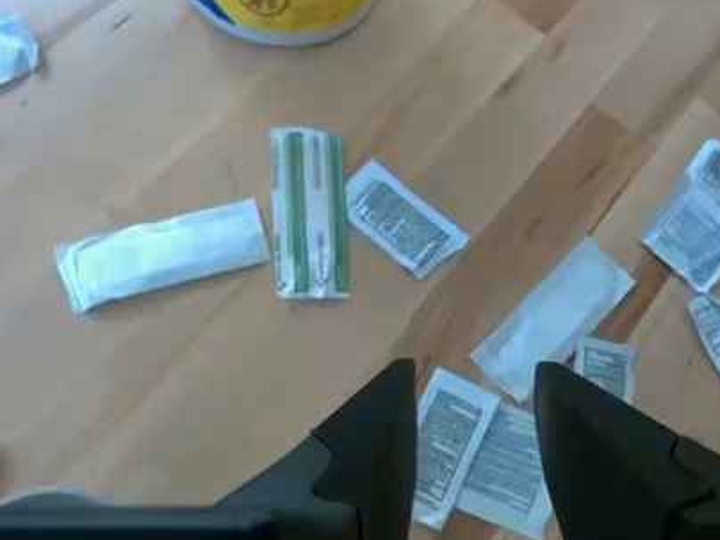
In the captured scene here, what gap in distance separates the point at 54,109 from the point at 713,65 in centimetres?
36.0

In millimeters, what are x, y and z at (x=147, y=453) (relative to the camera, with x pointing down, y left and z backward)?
(77, 88, -250)

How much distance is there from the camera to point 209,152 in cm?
29.6

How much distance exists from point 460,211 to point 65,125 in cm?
19.6

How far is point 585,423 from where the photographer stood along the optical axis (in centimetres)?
7.6

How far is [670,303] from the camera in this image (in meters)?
0.274

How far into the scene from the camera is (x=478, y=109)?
308mm

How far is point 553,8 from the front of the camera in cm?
33.1

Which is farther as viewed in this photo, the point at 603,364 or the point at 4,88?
the point at 4,88

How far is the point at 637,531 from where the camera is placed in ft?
0.205

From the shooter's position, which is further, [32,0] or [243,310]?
[32,0]

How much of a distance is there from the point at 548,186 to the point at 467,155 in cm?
4.5

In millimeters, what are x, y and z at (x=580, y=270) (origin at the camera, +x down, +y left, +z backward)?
(0, -110, -278)

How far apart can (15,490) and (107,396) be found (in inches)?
1.91

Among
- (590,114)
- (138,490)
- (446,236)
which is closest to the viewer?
(138,490)

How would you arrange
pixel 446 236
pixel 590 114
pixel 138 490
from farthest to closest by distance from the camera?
pixel 590 114 > pixel 446 236 > pixel 138 490

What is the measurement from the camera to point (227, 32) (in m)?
0.318

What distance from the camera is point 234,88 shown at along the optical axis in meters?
0.308

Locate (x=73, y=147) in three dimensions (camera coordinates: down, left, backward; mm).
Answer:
(-58, 135, -295)

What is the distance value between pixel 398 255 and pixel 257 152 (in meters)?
0.087

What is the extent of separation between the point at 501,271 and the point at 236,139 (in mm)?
147

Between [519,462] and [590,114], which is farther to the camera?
[590,114]

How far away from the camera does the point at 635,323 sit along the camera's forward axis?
0.271m
